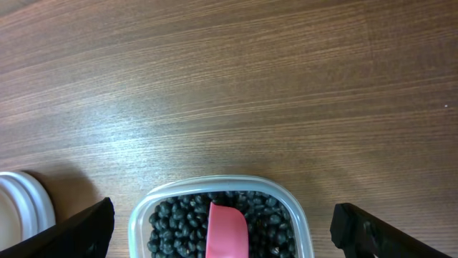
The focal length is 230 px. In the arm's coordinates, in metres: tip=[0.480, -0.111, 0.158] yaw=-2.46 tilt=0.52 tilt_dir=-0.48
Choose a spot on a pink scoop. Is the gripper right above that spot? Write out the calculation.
Pink scoop: pixel (227, 228)
Where the gripper would land: (253, 177)
Gap right in the image ≈ -0.019 m
Gap up in the image ≈ -0.040 m
Image right, in the arm's axes = (cos(yaw), sin(yaw)) = (cos(-2.46), sin(-2.46)) = (-0.777, -0.630)
Image up, in the arm's axes = (-sin(yaw), cos(yaw)) = (0.630, -0.777)
Move = gap right * image right + gap up * image up = -0.019 * (-0.777, -0.630) + (-0.040) * (0.630, -0.777) = (-0.010, 0.043) m
New position = tip + move = (0.480, -0.111) + (-0.010, 0.043) = (0.470, -0.068) m
Length of the move = sqrt((-0.010)^2 + 0.043^2) = 0.044 m
Lined up (within 0.02 m)? 0.044 >= 0.02, so no
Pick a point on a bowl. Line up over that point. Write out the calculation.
Bowl: pixel (209, 183)
Where the gripper would land: (253, 177)
Gap right in the image ≈ -0.036 m
Gap up in the image ≈ -0.007 m
Image right, in the arm's axes = (cos(yaw), sin(yaw)) = (cos(-2.46), sin(-2.46)) = (-0.777, -0.630)
Image up, in the arm's axes = (-sin(yaw), cos(yaw)) = (0.630, -0.777)
Move = gap right * image right + gap up * image up = -0.036 * (-0.777, -0.630) + (-0.007) * (0.630, -0.777) = (0.024, 0.028) m
New position = tip + move = (0.480, -0.111) + (0.024, 0.028) = (0.504, -0.083) m
Length of the move = sqrt(0.024^2 + 0.028^2) = 0.037 m
Lined up before the move (within 0.02 m)? 0.037 >= 0.02, so no
